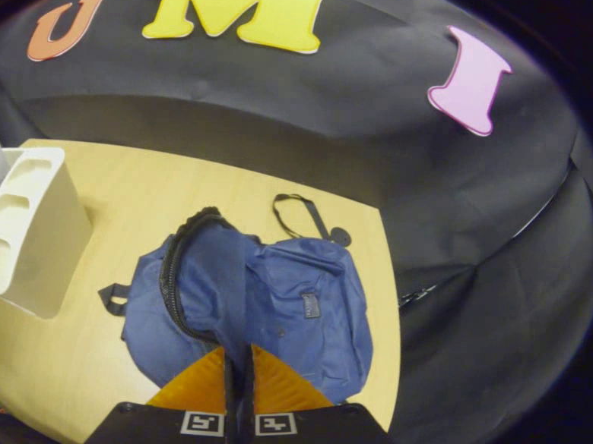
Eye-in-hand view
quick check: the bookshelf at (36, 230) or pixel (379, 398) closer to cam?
bookshelf at (36, 230)

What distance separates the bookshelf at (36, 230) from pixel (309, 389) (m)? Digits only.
0.331

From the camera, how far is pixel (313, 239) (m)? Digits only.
0.422

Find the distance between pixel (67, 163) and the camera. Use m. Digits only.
0.394

